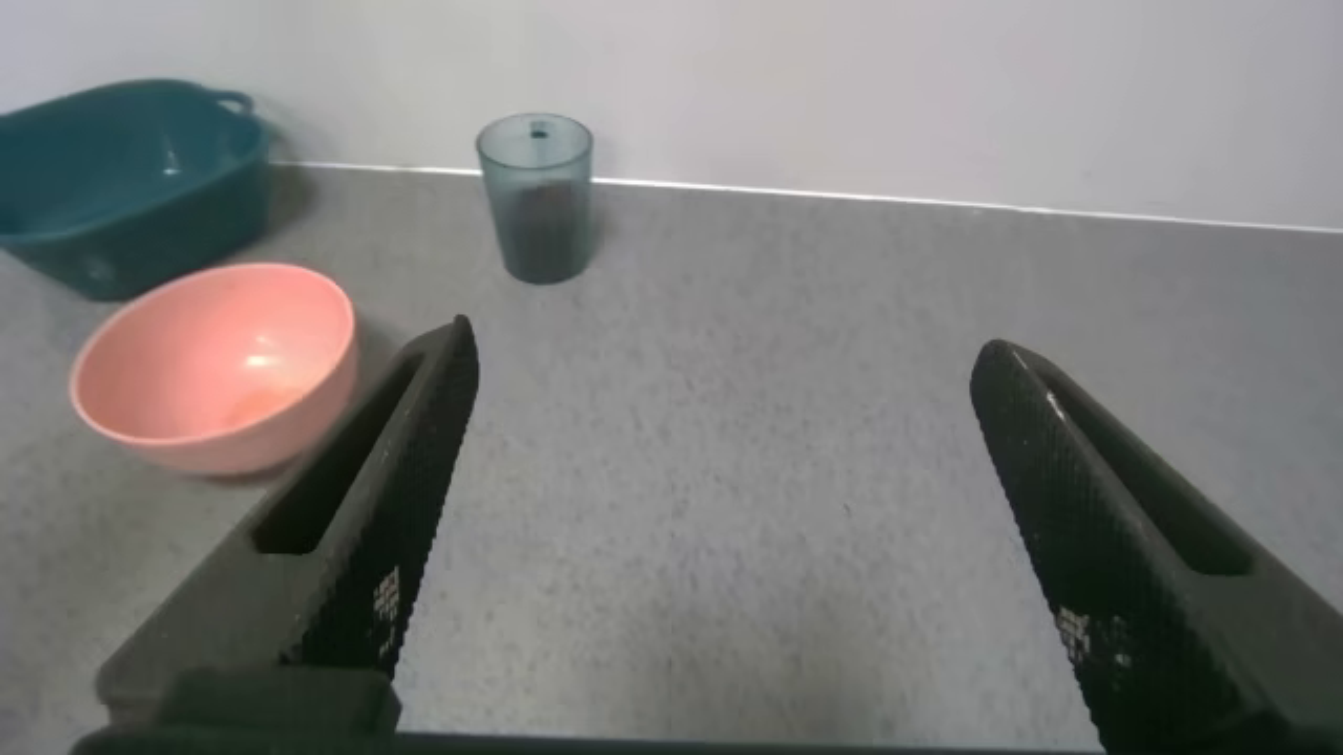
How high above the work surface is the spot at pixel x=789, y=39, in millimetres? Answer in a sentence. Measured up from the work surface, the spot at pixel x=789, y=39 is at 141 millimetres.
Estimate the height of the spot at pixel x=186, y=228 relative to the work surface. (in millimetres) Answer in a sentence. Relative to the work surface, the height of the spot at pixel x=186, y=228 is 52 millimetres.
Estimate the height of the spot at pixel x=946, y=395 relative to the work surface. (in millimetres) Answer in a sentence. Relative to the work surface, the height of the spot at pixel x=946, y=395 is 0 millimetres.
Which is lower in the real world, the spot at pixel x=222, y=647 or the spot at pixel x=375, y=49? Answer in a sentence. The one that's lower is the spot at pixel x=375, y=49.
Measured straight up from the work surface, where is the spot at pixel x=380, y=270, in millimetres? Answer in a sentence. The spot at pixel x=380, y=270 is 0 millimetres above the work surface.
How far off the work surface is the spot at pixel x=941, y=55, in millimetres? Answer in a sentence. The spot at pixel x=941, y=55 is 136 millimetres above the work surface.
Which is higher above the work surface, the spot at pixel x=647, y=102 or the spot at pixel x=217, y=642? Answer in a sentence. Of the spot at pixel x=647, y=102 and the spot at pixel x=217, y=642, the spot at pixel x=217, y=642 is higher.
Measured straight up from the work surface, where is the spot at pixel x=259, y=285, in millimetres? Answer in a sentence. Relative to the work surface, the height of the spot at pixel x=259, y=285 is 59 millimetres.
